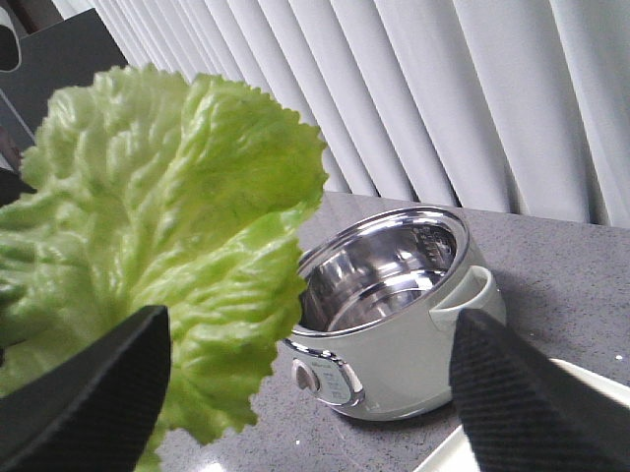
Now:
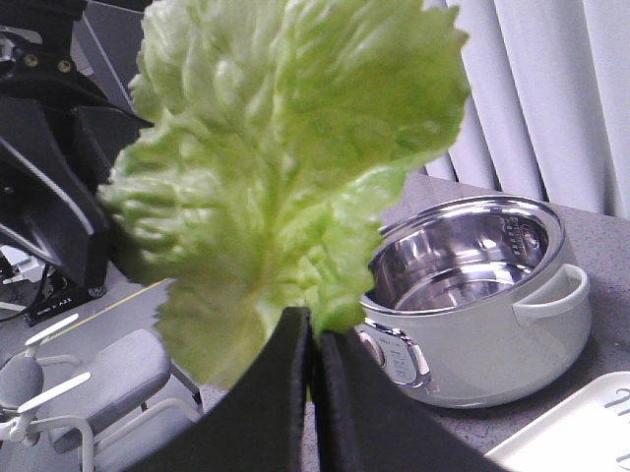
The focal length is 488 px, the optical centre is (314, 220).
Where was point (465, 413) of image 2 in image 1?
[403, 423]
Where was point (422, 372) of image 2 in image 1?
[356, 389]
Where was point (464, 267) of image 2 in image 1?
[387, 281]
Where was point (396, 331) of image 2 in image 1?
[326, 354]
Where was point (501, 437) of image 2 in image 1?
[438, 441]
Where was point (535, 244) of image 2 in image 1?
[448, 249]
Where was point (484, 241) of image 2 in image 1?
[402, 253]
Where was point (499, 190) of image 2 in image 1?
[416, 200]
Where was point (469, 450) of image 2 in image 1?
on the gripper
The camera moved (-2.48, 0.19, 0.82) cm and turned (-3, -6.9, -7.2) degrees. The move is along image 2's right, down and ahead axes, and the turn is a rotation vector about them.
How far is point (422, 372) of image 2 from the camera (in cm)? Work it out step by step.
In image 1: (356, 389)
Lens distortion: small
Corrected for the turn = (356, 389) rotated by (3, 6.9, 7.2) degrees = (395, 371)
Disparity in x = 395 - 422 = -27 px
Pixels from centre = 395 - 314 = 81 px
Depth = (focal length * move right - pixels from centre * move ahead) / disparity = (488 * (-2.48) - 81 * 0.82) / (-27) = (-1210.24 - 66.42) / (-27) = -1276.66 / (-27) = 47.3 cm
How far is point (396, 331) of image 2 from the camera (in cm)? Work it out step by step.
In image 1: (326, 354)
Lens distortion: small
Corrected for the turn = (326, 354) rotated by (3, 6.9, 7.2) degrees = (369, 332)
Disparity in x = 369 - 396 = -27 px
Pixels from centre = 369 - 314 = 55 px
Depth = (focal length * move right - pixels from centre * move ahead) / disparity = (488 * (-2.48) - 55 * 0.82) / (-27) = (-1210.24 - 45.1) / (-27) = -1255.34 / (-27) = 46.5 cm
